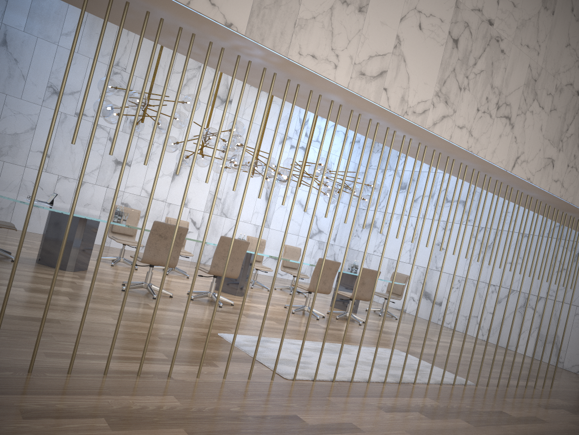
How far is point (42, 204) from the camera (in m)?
6.480
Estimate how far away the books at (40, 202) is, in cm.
664.8
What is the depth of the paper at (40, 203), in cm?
648.0
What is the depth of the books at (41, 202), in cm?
656.6
